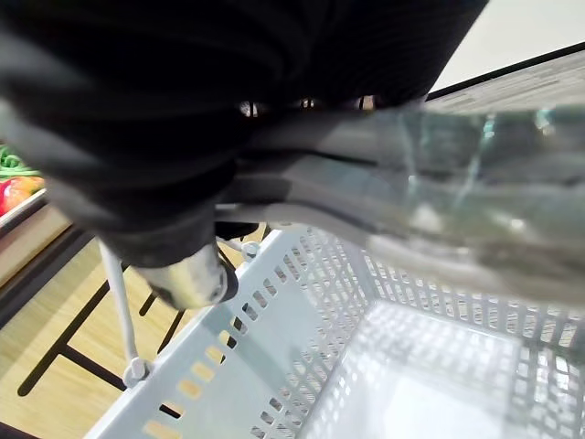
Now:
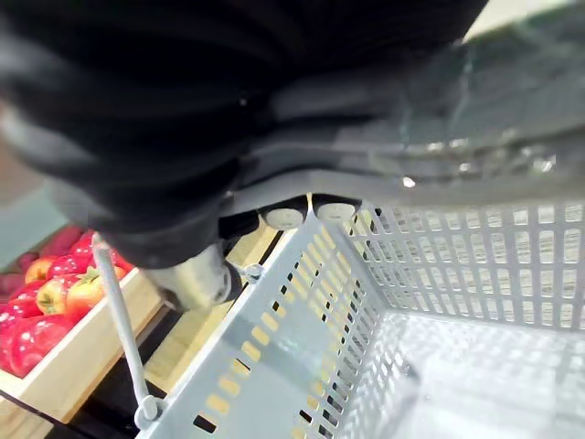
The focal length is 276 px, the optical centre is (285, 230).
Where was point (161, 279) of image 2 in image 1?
on the gripper
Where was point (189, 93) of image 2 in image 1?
on the gripper
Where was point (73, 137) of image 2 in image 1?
on the gripper
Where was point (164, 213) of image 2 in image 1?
on the gripper
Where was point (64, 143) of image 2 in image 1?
on the gripper
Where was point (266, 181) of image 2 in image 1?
moved
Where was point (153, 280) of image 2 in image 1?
on the gripper
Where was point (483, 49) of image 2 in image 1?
on the gripper
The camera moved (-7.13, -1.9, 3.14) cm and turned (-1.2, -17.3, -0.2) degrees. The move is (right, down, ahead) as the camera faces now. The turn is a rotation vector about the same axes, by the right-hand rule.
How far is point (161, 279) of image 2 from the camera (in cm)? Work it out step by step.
Match in image 1: it moves with the camera, so can't triangulate
Depth ~ 8.7 cm
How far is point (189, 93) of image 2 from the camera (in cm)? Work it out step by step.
Match in image 1: it moves with the camera, so can't triangulate
Depth ~ 5.2 cm
